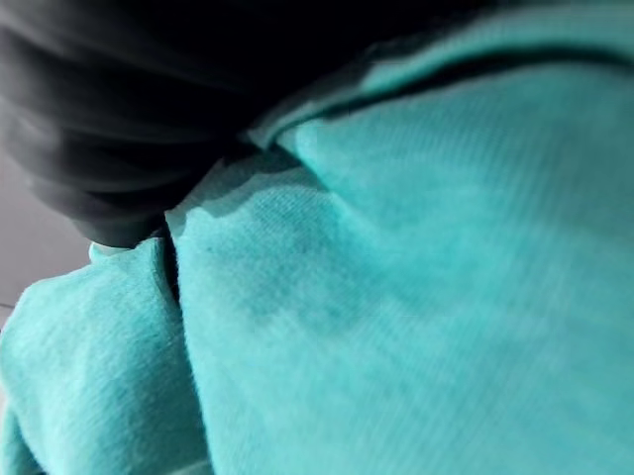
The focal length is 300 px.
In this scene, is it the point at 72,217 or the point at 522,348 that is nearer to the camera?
the point at 522,348

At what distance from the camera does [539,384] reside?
0.04 meters

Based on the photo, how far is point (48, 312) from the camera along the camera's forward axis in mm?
73

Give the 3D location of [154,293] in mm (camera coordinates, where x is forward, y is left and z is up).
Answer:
(62, 32, -9)

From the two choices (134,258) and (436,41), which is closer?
(436,41)

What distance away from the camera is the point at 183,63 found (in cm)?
4.5

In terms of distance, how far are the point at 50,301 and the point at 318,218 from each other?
0.238 ft

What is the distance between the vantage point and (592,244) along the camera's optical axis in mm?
35

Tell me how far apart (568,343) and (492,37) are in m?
0.04

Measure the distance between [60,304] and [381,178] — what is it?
0.08 m

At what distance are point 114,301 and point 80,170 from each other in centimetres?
2.7

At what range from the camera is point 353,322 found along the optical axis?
1.86 inches

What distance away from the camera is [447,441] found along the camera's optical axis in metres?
0.04

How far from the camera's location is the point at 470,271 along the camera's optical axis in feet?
0.14

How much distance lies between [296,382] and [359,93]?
0.150ft

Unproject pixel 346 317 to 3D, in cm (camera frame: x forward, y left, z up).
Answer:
(4.8, -0.6, -1.1)

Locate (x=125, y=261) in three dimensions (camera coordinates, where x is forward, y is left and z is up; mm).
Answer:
(71, 43, -3)

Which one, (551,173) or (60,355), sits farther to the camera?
(60,355)

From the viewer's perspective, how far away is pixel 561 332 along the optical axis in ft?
0.12

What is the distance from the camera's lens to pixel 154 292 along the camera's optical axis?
0.203 ft

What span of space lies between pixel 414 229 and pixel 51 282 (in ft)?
0.30
